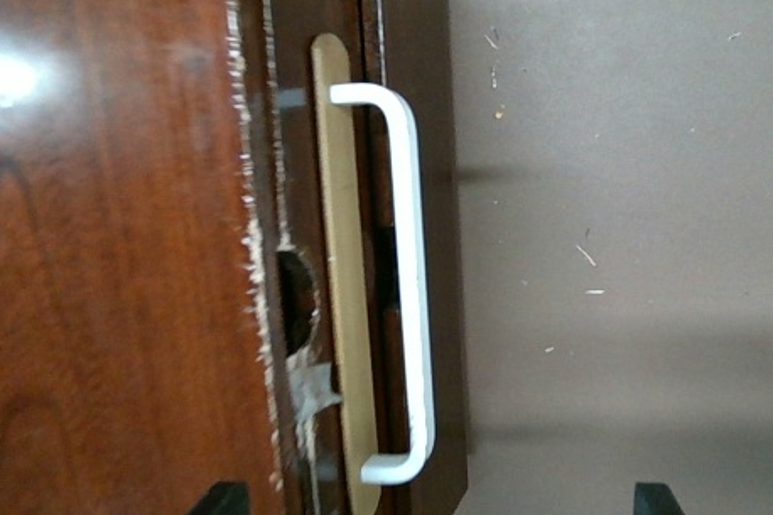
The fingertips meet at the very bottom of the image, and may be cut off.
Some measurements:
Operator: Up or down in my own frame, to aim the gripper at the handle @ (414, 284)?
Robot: up
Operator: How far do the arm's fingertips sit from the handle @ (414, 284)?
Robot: 10.7 centimeters
